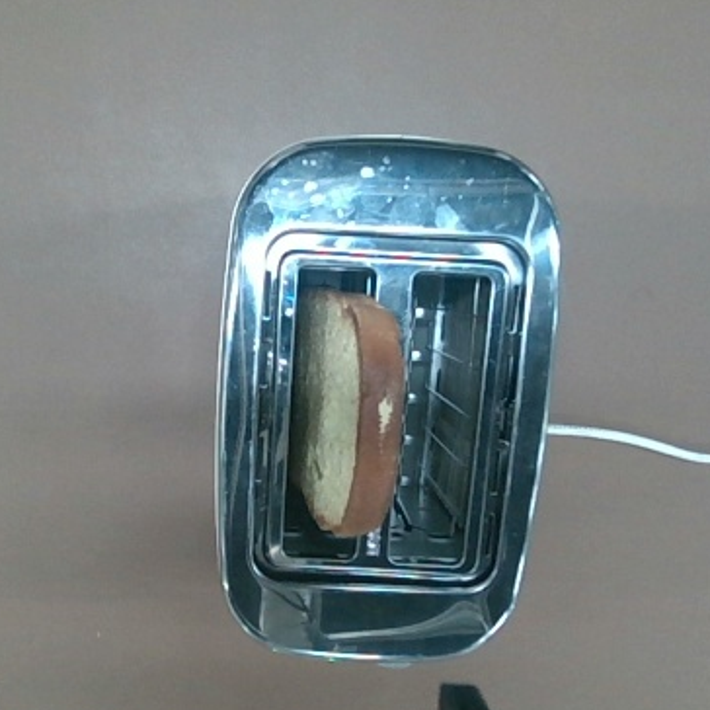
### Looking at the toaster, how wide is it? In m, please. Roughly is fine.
0.15

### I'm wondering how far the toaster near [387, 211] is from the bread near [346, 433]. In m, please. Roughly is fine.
0.10

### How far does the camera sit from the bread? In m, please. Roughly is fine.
0.32

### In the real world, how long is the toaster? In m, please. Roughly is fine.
0.25

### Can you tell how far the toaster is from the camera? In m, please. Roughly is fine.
0.33

